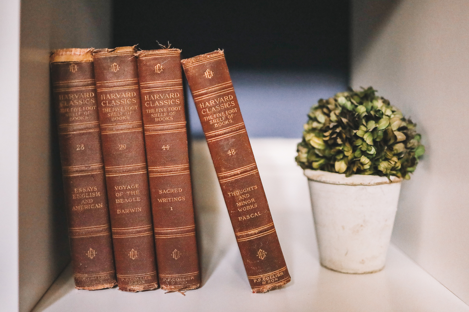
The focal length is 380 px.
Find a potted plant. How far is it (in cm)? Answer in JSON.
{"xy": [356, 176], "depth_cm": 33.7}
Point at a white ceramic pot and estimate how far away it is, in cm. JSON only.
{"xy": [353, 219], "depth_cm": 34.4}
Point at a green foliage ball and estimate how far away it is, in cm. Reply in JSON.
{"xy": [359, 137], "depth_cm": 33.7}
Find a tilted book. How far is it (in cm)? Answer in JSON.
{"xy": [124, 168], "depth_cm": 31.6}
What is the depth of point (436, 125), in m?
0.336
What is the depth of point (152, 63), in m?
0.310
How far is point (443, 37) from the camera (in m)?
0.325
